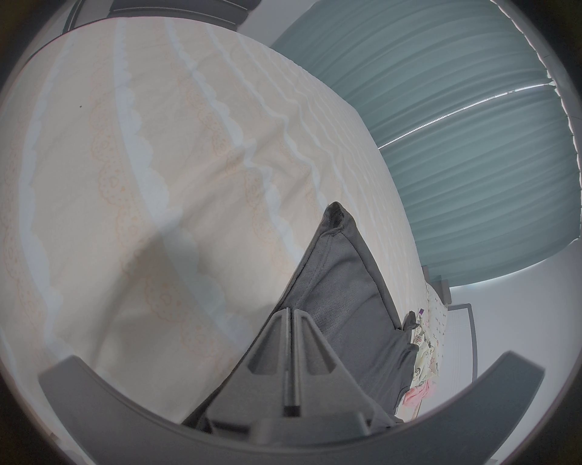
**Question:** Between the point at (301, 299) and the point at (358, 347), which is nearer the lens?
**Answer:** The point at (301, 299) is nearer.

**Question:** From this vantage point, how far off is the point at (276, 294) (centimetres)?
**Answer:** Maybe 11.2 cm.

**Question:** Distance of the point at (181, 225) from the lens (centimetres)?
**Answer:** Depth: 7.8 cm.

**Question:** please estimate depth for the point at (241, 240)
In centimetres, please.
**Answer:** Maybe 10.3 cm.

